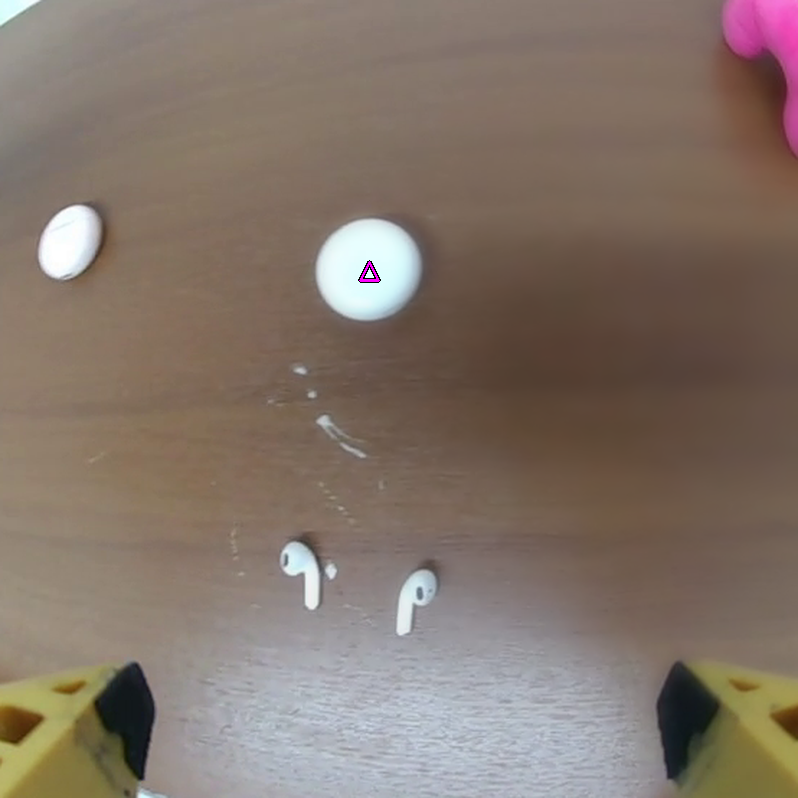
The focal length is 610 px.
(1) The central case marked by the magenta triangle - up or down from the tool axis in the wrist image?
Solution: up
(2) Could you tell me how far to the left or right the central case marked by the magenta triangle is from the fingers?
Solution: 2.4 cm to the left
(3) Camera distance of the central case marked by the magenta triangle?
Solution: 27.5 cm
